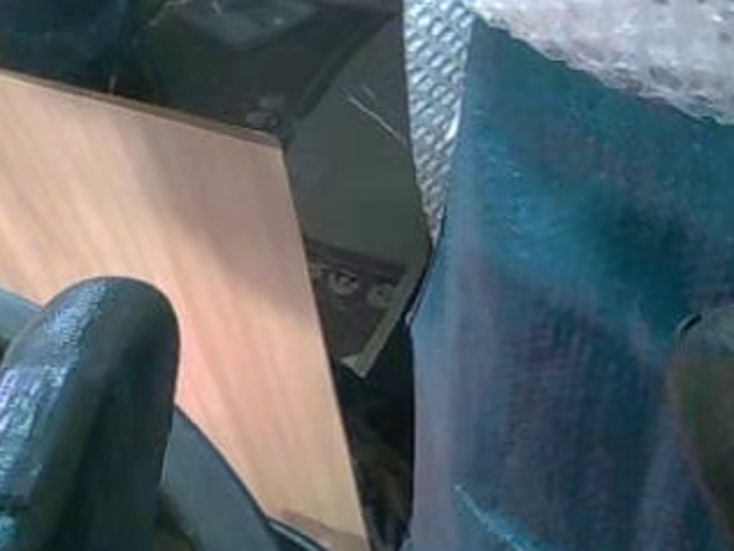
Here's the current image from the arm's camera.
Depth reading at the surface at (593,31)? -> ~188mm.
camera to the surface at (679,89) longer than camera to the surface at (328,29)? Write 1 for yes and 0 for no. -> 0
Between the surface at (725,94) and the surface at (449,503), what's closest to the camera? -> The surface at (725,94).
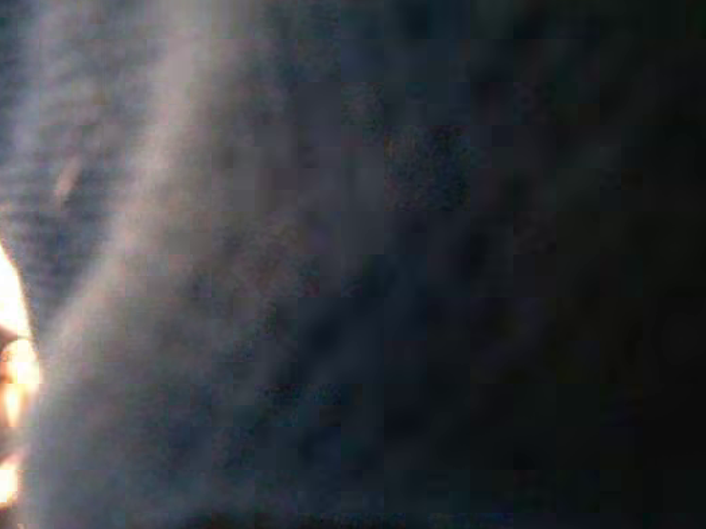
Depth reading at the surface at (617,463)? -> ~60mm.
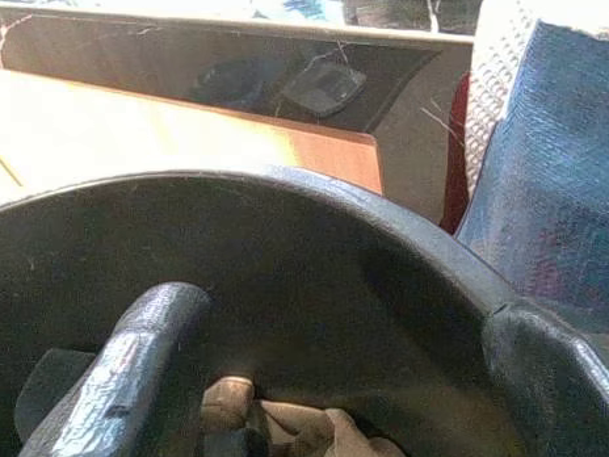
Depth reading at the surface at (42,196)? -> ~194mm.
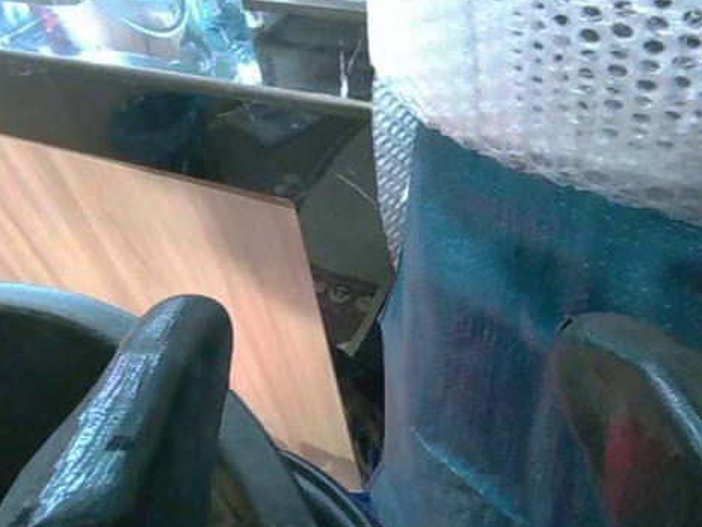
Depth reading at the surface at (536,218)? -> ~213mm.
